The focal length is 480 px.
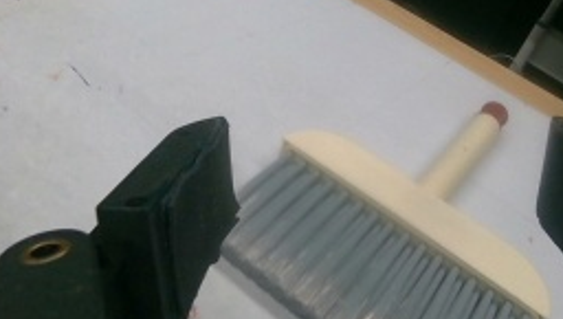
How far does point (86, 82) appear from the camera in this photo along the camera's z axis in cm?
29.8

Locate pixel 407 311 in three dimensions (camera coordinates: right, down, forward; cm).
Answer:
(5.7, 6.8, 21.1)

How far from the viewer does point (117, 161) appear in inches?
10.18

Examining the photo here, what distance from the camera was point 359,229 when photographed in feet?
0.776

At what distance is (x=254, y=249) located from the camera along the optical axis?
221 mm

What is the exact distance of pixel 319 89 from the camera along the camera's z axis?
349mm

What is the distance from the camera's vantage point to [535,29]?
4.766 feet

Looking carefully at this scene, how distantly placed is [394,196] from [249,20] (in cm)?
22.2

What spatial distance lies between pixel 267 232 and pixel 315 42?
0.719ft

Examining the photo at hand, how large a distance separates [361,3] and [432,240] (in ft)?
1.205

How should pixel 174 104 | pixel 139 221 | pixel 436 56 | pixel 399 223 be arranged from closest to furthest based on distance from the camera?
pixel 139 221
pixel 399 223
pixel 174 104
pixel 436 56

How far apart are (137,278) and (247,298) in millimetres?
149

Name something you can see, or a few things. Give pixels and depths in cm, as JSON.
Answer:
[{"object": "red-tipped handle", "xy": [493, 111], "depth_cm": 33.7}]

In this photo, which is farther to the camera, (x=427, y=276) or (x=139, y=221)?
(x=427, y=276)

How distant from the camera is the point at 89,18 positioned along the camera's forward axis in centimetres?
35.0

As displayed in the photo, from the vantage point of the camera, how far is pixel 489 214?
0.939 feet

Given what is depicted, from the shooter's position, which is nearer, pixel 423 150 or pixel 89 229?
pixel 89 229

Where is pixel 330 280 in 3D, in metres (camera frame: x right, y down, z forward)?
(0.023, 0.054, 0.217)
